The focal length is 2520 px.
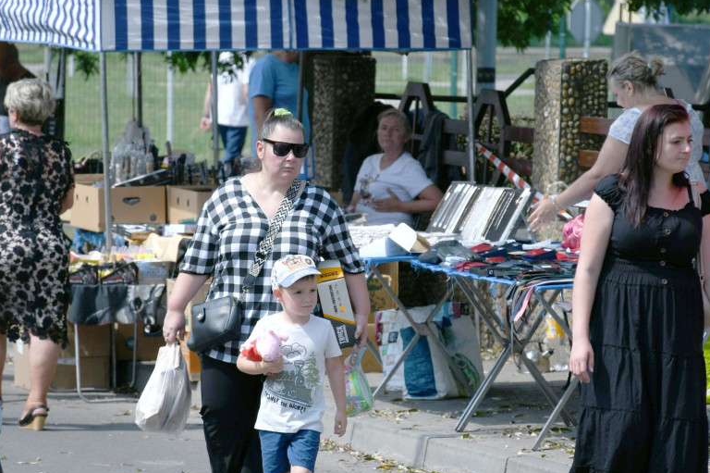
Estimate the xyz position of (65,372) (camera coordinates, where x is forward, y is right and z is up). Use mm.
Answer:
(18293, -2106, -988)

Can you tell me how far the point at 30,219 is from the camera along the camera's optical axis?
15.7 meters

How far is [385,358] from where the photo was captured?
16888mm

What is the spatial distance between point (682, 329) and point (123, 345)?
9.08m

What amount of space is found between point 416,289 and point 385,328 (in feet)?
15.6

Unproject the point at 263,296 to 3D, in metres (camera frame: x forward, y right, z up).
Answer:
(10.79, -0.39, -0.26)

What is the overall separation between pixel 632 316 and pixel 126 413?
7670 millimetres

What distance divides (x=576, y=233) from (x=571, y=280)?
3.22ft

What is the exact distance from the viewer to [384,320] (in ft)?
55.7

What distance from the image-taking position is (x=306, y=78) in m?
24.8

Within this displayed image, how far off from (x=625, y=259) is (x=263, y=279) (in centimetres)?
166

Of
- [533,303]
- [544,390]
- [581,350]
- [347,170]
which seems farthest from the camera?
[347,170]

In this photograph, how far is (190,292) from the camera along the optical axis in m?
11.1

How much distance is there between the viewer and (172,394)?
11381mm

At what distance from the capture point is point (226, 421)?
10968 millimetres

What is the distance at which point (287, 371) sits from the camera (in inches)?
402

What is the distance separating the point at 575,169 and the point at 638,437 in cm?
952

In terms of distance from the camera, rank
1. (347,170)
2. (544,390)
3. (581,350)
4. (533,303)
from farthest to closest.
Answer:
1. (347,170)
2. (533,303)
3. (544,390)
4. (581,350)

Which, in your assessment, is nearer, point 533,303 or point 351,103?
point 533,303

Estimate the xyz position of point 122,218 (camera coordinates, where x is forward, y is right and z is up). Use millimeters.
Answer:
(21692, -2003, 151)

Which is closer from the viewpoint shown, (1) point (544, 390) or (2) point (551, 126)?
(1) point (544, 390)

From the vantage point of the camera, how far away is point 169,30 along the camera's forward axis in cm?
1847

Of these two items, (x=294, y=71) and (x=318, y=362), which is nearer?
(x=318, y=362)
